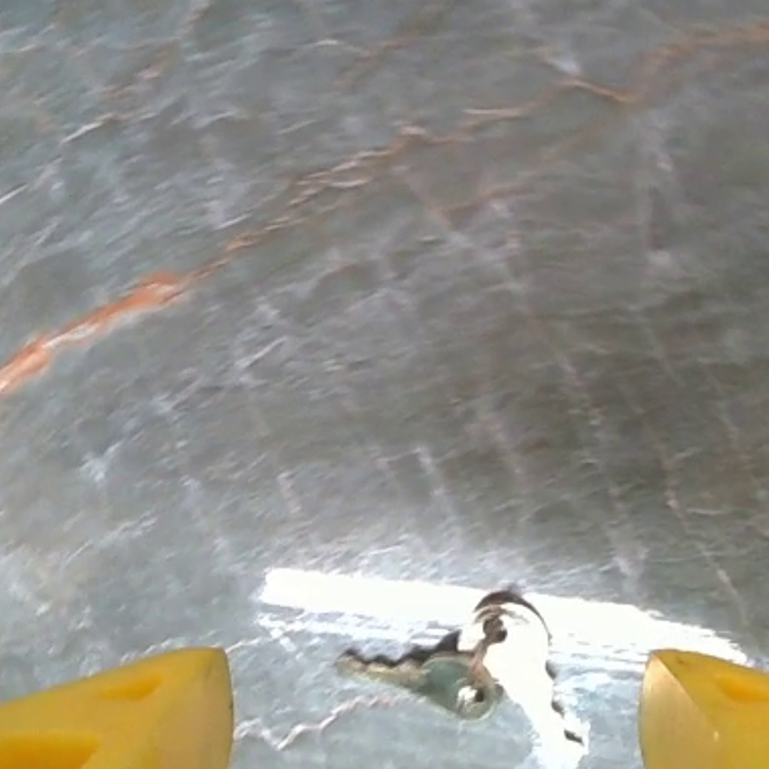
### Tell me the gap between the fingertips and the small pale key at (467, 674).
My estimate: 4.3 cm.

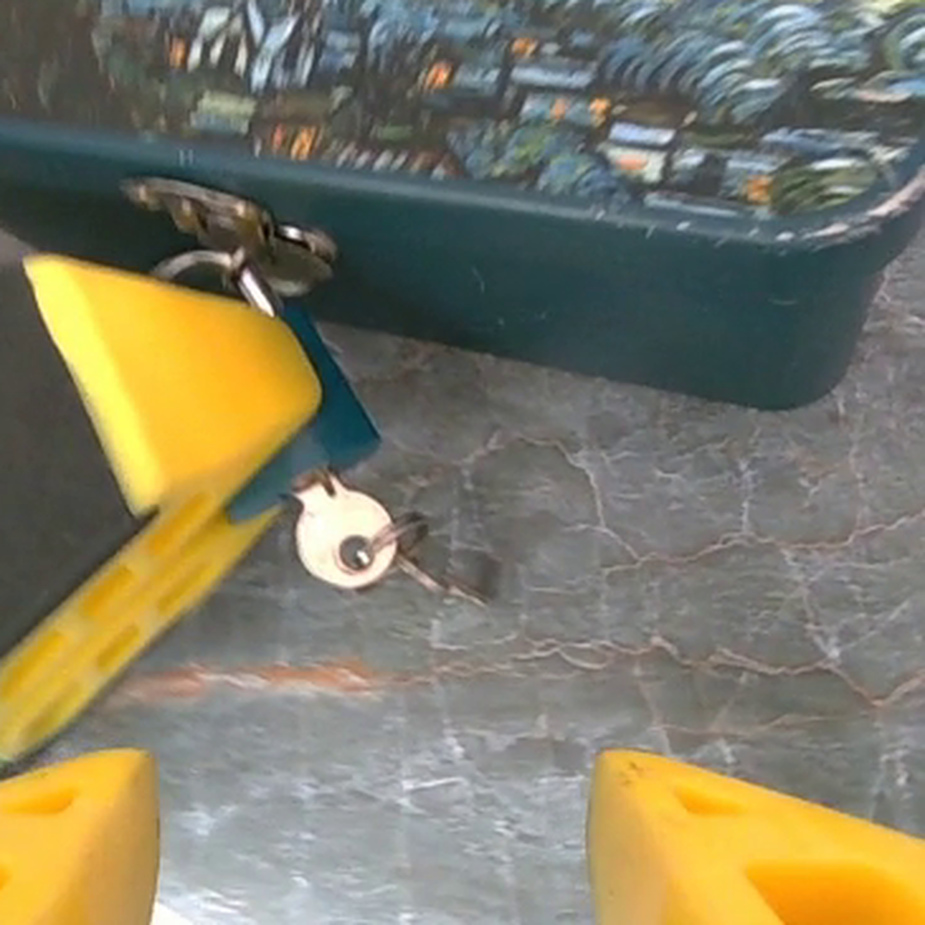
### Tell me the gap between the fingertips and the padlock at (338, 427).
My estimate: 6.0 cm.

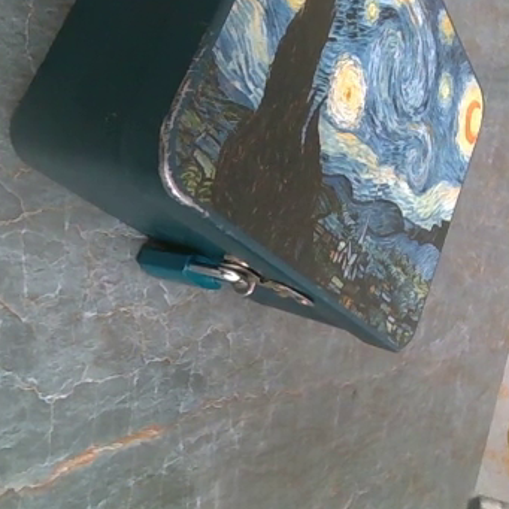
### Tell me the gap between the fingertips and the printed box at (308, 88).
My estimate: 10.3 cm.

